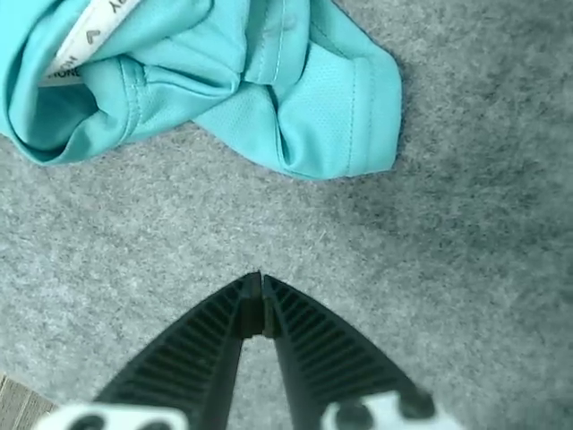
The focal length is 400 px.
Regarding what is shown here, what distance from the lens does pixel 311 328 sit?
0.344 feet

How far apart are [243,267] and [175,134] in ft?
0.22

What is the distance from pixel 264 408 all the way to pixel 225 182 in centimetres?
11.2

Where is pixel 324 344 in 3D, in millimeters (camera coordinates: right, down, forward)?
(10, 31, 98)

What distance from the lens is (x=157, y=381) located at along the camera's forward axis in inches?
3.37

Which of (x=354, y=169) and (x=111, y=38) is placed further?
(x=354, y=169)

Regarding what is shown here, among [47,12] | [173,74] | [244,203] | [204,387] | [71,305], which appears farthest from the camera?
[71,305]

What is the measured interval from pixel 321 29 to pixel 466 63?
58mm

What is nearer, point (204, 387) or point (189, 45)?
point (204, 387)

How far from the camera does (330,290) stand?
183 millimetres

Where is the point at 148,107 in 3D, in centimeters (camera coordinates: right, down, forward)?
(-5.3, -4.2, 15.7)

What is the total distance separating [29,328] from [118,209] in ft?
0.27

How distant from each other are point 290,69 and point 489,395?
6.48 inches

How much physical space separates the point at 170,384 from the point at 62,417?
20 millimetres

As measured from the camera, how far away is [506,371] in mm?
179

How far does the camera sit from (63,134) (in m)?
0.16

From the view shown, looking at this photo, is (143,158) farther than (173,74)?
Yes

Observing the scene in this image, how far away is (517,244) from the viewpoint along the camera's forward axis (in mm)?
169

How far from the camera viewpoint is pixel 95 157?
18.7 cm

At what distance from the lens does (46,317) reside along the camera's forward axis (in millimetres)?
205

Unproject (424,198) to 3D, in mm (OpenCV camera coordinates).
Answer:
(59, -7, 171)

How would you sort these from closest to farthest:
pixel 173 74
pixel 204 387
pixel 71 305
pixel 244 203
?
pixel 204 387 → pixel 173 74 → pixel 244 203 → pixel 71 305

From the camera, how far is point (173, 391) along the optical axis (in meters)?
0.08
